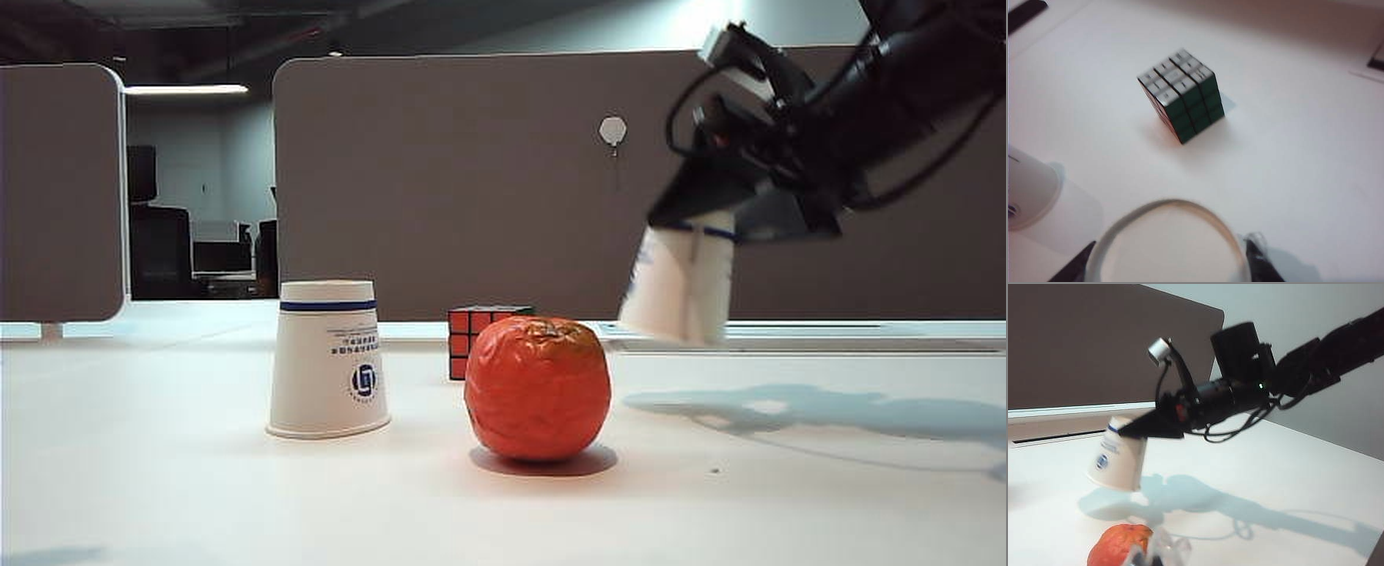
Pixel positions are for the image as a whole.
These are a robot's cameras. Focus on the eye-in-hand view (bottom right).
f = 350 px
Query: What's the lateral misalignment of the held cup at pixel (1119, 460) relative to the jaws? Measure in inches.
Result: left: 2.8
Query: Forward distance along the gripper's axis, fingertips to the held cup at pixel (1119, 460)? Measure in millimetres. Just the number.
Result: 304
